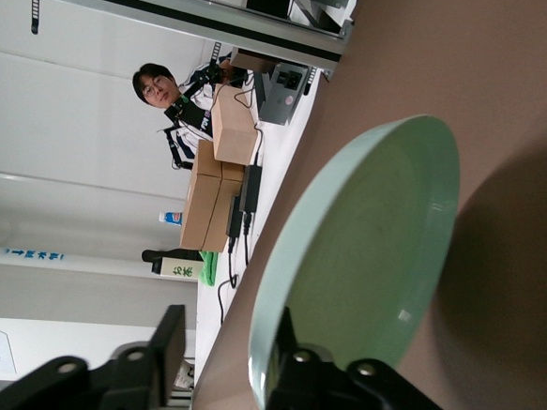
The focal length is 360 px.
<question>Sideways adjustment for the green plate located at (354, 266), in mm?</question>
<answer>Right: 66 mm</answer>
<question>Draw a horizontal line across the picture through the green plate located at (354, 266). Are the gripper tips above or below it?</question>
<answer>Below</answer>
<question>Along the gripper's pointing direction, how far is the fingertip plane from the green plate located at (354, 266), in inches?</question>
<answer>Approximately 1.2 in</answer>
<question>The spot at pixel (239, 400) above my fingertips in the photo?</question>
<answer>No</answer>
